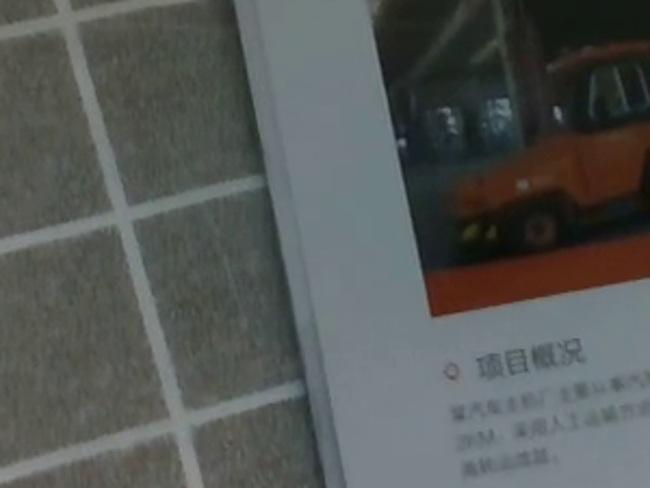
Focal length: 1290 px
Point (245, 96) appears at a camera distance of 0.27 m.
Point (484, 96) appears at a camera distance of 0.27 m.
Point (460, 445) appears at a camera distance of 0.26 m.
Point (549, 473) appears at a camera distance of 0.25 m.
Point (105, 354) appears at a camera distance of 0.25 m.
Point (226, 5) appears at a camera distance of 0.27 m.
